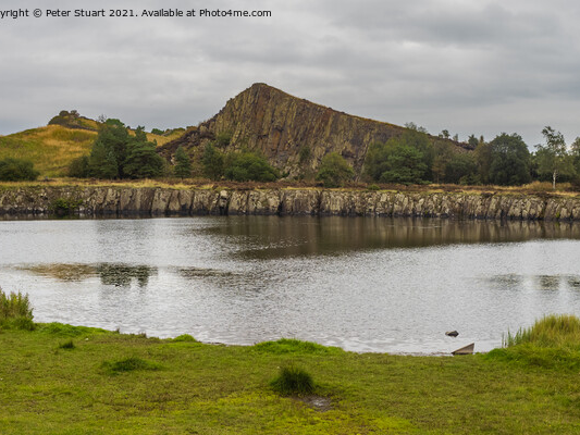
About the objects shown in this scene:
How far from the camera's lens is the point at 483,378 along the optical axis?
52.1 ft

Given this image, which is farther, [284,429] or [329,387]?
[329,387]

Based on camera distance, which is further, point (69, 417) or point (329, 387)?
point (329, 387)

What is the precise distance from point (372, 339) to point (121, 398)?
44.8 feet

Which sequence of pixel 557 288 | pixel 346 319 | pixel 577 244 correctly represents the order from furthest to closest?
1. pixel 577 244
2. pixel 557 288
3. pixel 346 319

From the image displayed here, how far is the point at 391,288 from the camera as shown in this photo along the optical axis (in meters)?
37.4

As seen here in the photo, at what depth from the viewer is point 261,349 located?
19.8 metres

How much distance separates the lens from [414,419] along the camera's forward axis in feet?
40.3

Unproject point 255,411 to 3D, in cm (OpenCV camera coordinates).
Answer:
(-79, 442, 1278)

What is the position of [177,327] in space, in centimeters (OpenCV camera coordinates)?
(-532, 525, 2677)

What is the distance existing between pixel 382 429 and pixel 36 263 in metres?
42.8

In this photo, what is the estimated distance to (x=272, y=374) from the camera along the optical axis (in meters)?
16.2

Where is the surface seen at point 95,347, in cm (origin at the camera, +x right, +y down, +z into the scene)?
(-671, 449, 1950)

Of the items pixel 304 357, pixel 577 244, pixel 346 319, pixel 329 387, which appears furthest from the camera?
pixel 577 244

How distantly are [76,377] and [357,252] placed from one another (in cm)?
4304

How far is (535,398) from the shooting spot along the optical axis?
1371 centimetres

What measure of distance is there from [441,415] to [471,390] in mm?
2632

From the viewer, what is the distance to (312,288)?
121ft

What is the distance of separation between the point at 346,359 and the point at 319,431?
7038 mm

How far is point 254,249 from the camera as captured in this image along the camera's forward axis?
58.5 meters

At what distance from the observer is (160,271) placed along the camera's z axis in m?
44.8

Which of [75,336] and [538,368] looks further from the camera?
[75,336]

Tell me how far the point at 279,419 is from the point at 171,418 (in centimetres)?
232
